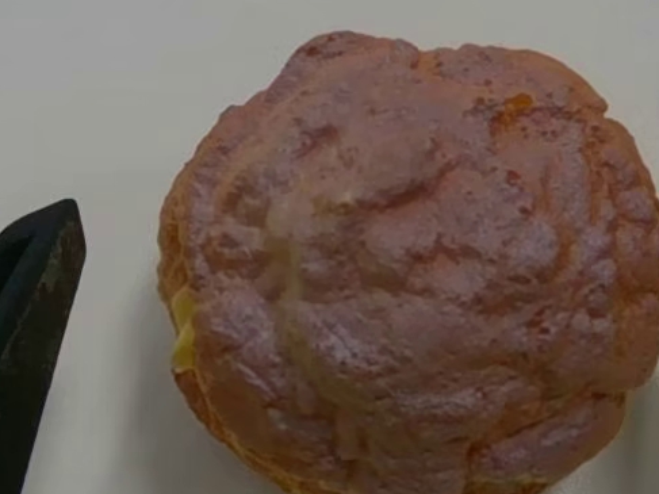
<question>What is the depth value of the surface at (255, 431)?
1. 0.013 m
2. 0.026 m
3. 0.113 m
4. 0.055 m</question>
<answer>3. 0.113 m</answer>
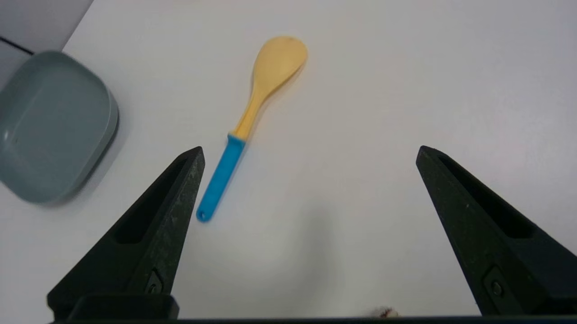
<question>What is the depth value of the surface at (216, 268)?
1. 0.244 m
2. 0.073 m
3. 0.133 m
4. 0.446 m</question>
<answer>1. 0.244 m</answer>
